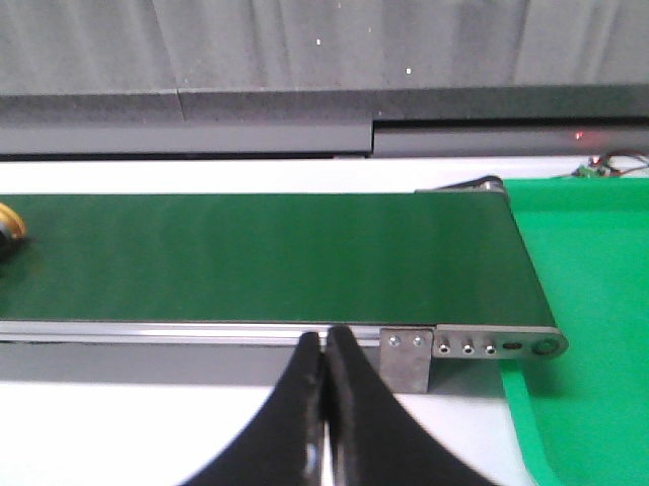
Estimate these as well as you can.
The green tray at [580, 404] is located 0.295 metres from the end effector's fingertips.
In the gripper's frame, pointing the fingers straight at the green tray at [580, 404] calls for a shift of 0.171 metres to the right and 0.158 metres down.
